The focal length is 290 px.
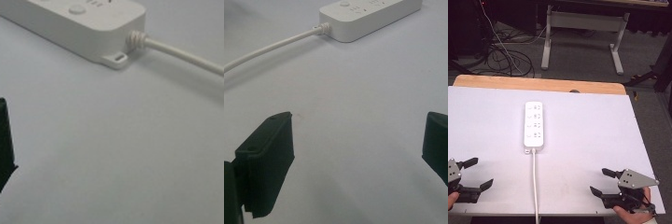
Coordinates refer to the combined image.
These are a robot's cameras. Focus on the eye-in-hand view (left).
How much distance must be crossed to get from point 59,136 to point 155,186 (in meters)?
0.07

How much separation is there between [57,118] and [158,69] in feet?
0.33

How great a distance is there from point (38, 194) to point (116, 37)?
14.5 cm

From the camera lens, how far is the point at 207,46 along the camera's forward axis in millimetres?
287

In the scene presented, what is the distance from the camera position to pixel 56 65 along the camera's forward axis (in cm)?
25.1

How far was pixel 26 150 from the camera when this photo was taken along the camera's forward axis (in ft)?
0.59

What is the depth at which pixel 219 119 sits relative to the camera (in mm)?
208

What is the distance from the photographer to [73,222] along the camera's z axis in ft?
0.48

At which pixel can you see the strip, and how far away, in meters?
(54, 1), 0.271 meters

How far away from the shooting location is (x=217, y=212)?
152mm

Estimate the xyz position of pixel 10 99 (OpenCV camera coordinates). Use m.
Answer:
(-0.075, -0.009, 0.216)

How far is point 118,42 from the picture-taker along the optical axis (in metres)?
0.25

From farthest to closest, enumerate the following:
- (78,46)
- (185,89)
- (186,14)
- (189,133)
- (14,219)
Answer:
1. (186,14)
2. (78,46)
3. (185,89)
4. (189,133)
5. (14,219)

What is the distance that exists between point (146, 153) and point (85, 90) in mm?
75

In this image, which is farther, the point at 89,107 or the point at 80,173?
the point at 89,107

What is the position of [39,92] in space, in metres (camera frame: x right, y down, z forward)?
(-0.055, -0.015, 0.223)

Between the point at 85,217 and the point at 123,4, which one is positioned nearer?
the point at 85,217

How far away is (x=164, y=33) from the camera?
30.4 centimetres
